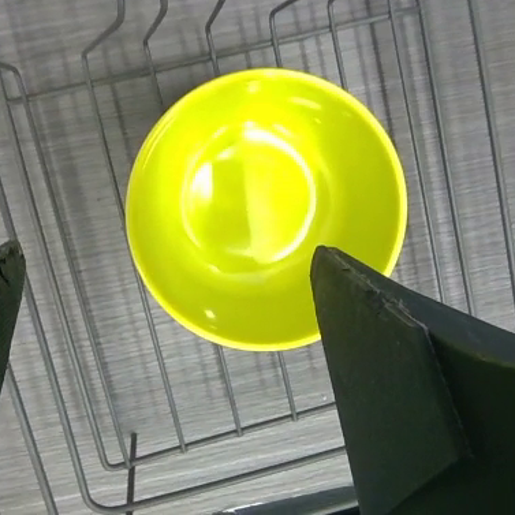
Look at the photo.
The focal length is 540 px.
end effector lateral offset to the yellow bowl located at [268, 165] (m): right: 0.04
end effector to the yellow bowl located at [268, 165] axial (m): 0.09
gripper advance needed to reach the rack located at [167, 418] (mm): 11
